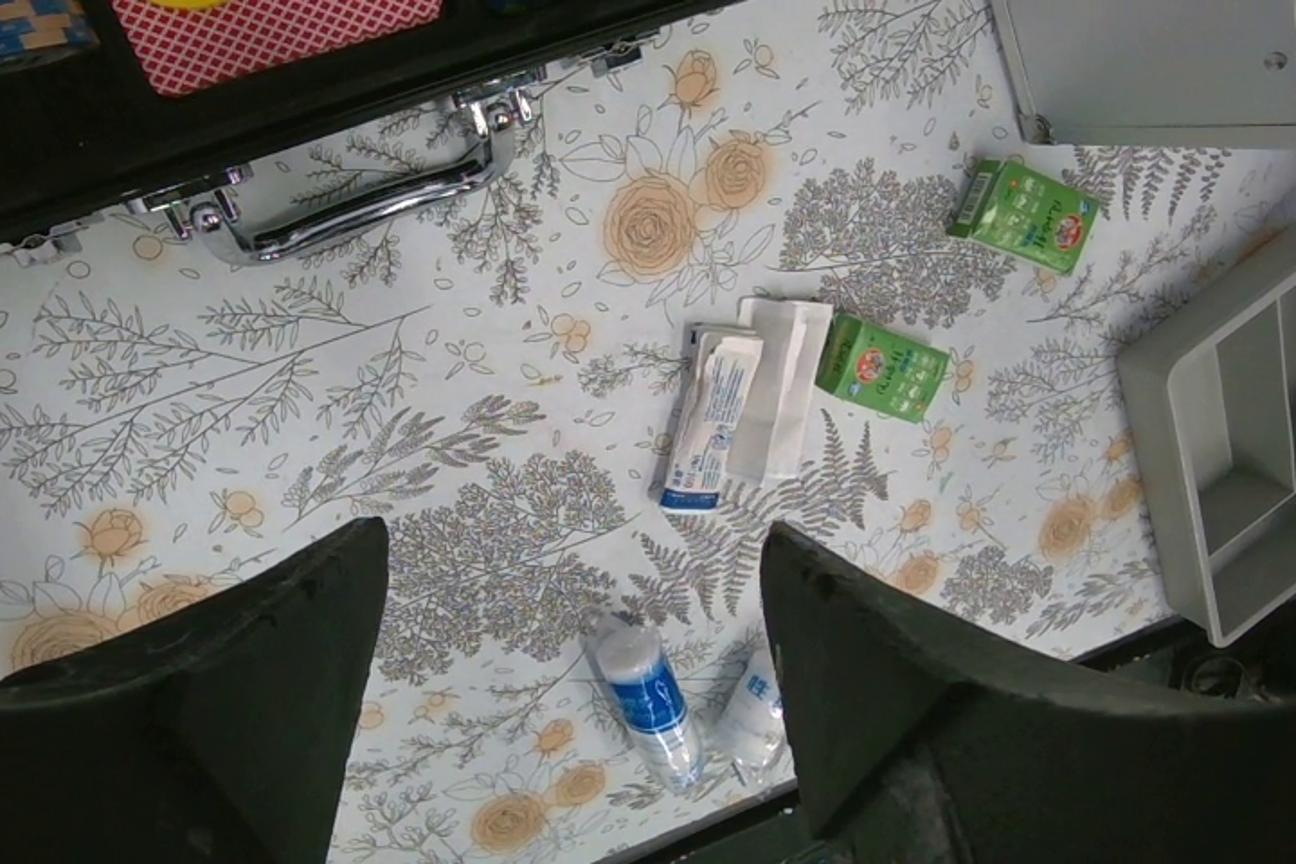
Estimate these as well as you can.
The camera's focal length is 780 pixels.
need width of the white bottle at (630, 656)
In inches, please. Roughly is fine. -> Just about 1 inch.
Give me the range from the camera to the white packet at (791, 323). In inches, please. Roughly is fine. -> 13 inches from the camera.
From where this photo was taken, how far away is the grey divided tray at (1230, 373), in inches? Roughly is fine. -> Roughly 17 inches.
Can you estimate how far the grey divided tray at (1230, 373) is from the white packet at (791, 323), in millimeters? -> ~307 millimeters
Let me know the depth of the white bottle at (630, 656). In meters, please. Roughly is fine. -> The white bottle at (630, 656) sits about 0.35 meters away.
